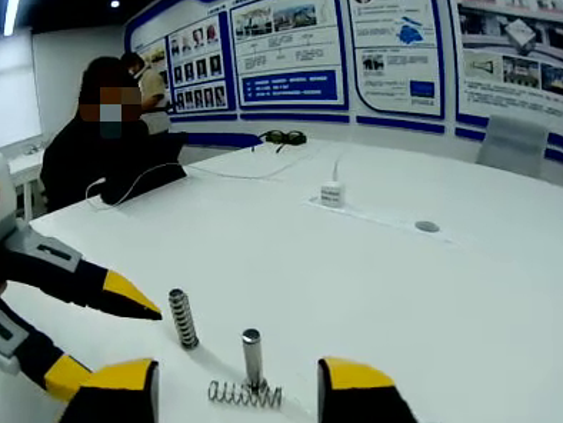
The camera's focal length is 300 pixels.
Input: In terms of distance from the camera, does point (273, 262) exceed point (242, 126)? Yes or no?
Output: No.
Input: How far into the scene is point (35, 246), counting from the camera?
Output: Maybe 0.15 metres.
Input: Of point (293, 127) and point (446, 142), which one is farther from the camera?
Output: Point (293, 127) is further.
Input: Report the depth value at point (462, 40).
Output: Maybe 1.48 metres.
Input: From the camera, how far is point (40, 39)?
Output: Maybe 2.79 metres.
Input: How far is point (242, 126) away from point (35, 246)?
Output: Close to 3.02 metres.
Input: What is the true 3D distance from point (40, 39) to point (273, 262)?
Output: ~4.97 metres
